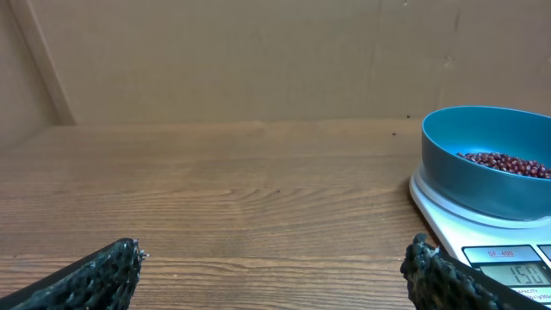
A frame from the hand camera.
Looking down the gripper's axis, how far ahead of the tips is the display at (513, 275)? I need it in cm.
I'd say 10.5 centimetres.
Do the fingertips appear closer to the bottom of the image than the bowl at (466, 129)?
Yes.
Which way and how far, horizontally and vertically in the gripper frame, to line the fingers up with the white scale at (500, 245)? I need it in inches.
To center the white scale at (500, 245) on the tool axis, the gripper moves 8.6 inches to the right and 4.9 inches down.
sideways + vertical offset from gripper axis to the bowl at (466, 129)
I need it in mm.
The in-plane displacement from the gripper axis to the bowl at (466, 129) amounts to 253 millimetres to the right and 60 millimetres down.
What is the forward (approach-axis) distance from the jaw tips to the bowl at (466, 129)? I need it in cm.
About 27.9 centimetres along the axis.
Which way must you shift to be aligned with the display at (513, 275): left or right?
Hmm, right.
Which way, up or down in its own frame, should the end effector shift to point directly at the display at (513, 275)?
In the tool frame, pointing straight at the display at (513, 275) requires the gripper to move down.
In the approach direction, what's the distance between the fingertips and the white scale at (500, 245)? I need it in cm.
Approx. 13.4 centimetres.
